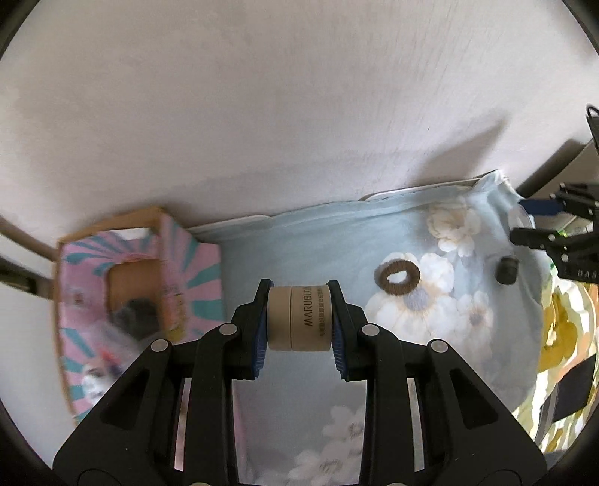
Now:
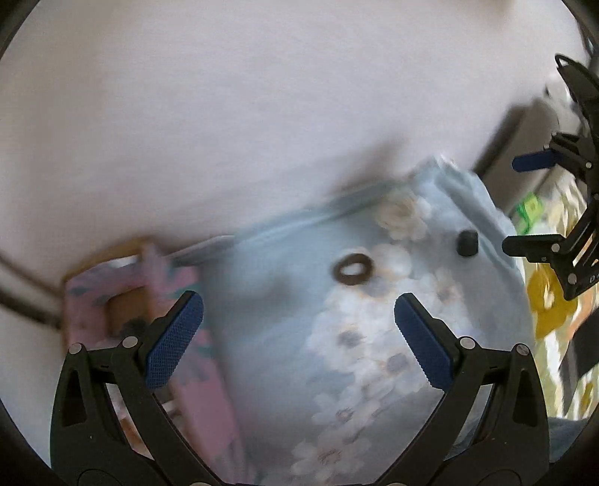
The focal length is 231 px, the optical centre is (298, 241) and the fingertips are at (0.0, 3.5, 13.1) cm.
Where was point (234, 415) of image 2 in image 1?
[241, 418]
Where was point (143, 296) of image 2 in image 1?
[155, 272]
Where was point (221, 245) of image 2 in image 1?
[254, 225]
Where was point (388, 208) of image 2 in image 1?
[441, 215]
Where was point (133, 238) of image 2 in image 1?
[146, 206]
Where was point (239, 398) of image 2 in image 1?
[249, 401]
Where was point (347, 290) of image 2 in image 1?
[388, 299]
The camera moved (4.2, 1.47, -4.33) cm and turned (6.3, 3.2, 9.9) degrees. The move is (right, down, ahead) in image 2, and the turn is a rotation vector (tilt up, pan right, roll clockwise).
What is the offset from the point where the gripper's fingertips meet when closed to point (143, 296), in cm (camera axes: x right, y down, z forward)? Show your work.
Match in image 1: (155, 272)
Lens distortion: too large to triangulate
Depth ≈ 26.7 cm
Right of the camera ≈ -22.1 cm
Down from the camera ≈ 7.9 cm
From the fingertips = (right, down, depth) - fingertips = (-22.1, 7.9, 26.7) - (0.0, 3.5, 13.1) = (-22.1, 4.4, 13.6) cm
Between the fingers? no
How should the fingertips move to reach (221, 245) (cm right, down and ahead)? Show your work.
Match in image 1: (254, 225)
Lens distortion: too large to triangulate
Depth ≈ 32.5 cm
Right of the camera ≈ -11.3 cm
Down from the camera ≈ 0.6 cm
From the fingertips = (right, down, depth) - fingertips = (-11.3, 0.6, 32.5) - (0.0, 3.5, 13.1) = (-11.3, -2.9, 19.4) cm
Between the fingers? no
